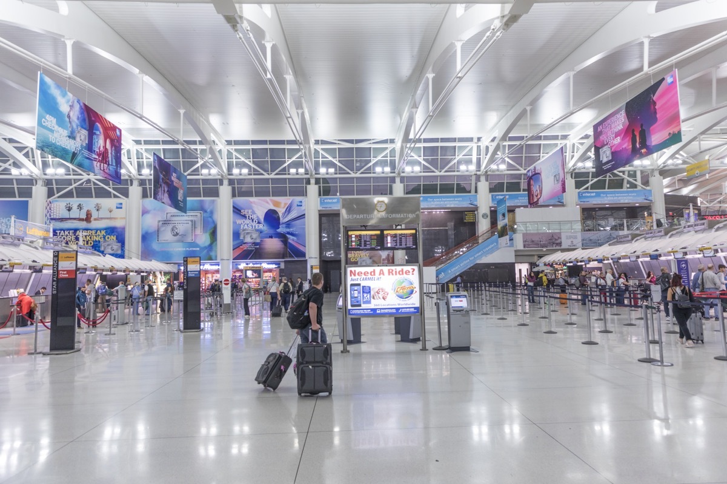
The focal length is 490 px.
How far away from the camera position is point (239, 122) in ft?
103

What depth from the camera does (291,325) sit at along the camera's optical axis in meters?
6.71

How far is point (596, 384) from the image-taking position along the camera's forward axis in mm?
6309

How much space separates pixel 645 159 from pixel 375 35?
27870 mm

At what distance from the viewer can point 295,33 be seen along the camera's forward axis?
19.4 m

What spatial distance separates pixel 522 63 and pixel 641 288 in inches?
451

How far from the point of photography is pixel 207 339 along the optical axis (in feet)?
40.6

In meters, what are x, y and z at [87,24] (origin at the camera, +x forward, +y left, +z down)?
(17.48, 9.94, -7.84)

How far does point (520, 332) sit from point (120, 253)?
3201 centimetres

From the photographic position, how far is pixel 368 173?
38688 millimetres

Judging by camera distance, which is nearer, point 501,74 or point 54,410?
point 54,410

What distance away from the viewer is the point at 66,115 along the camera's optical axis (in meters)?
13.9

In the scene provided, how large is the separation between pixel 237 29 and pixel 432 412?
1374 centimetres

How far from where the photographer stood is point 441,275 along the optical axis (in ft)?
107

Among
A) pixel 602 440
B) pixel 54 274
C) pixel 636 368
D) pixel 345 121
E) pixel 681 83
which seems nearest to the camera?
pixel 602 440

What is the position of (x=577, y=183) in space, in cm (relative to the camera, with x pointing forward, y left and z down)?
(3962, -1743, -482)

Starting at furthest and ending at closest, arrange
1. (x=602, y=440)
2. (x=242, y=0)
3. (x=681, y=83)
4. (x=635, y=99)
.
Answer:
(x=681, y=83)
(x=635, y=99)
(x=242, y=0)
(x=602, y=440)

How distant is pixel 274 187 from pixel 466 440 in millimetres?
35724

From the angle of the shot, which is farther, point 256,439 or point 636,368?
point 636,368

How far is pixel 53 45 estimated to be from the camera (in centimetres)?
1941

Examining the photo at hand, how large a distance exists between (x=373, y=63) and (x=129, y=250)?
79.4ft

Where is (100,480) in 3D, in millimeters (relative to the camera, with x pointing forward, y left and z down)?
(3580, 1936, 1762)

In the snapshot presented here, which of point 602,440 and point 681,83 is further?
point 681,83
